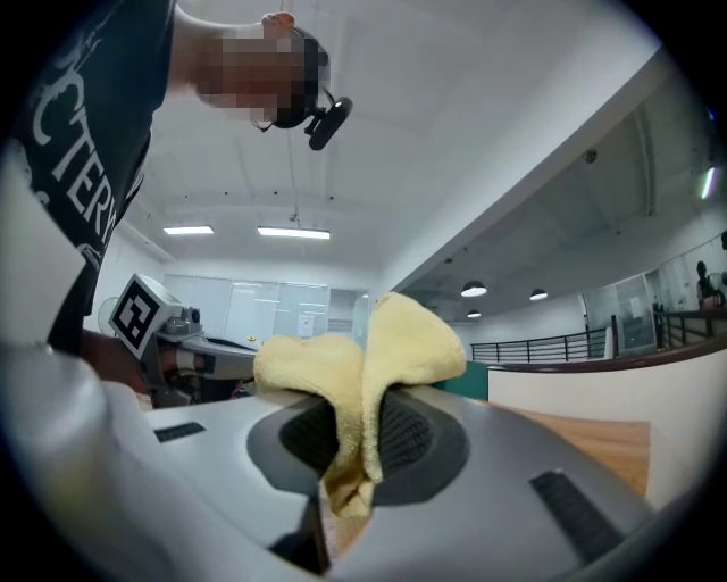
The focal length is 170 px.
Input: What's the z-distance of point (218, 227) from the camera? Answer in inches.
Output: It's 121.3 in away.
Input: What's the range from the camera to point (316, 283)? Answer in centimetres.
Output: About 343.5 cm from the camera.
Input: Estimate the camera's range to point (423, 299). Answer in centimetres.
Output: Its depth is about 609.1 cm.
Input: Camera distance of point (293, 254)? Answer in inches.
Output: The camera is 135.7 in from point (293, 254).
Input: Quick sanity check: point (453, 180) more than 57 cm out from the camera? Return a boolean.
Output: true
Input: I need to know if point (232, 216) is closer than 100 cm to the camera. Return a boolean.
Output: false
